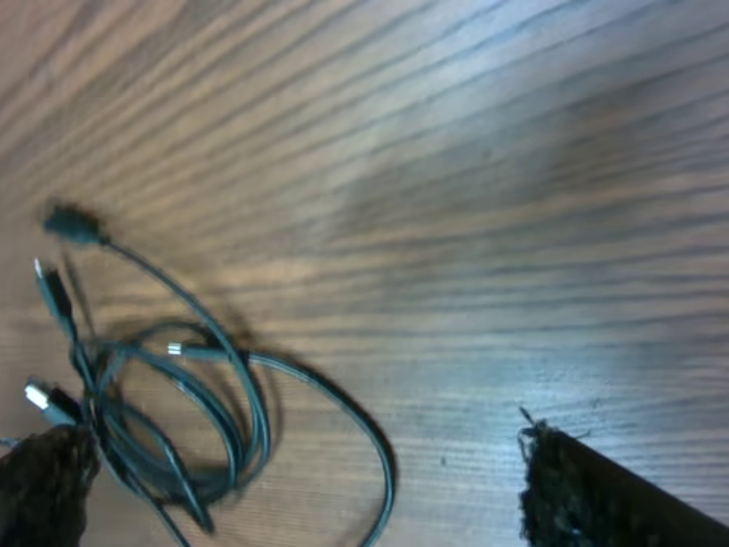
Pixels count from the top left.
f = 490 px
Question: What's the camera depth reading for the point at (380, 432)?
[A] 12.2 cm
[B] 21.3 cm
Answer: B

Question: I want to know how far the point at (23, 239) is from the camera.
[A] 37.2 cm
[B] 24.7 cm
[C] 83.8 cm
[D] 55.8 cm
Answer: B

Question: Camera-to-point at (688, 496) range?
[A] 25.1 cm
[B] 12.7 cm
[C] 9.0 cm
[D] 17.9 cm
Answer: D

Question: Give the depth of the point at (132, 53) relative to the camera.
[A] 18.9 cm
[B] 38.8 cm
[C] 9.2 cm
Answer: A

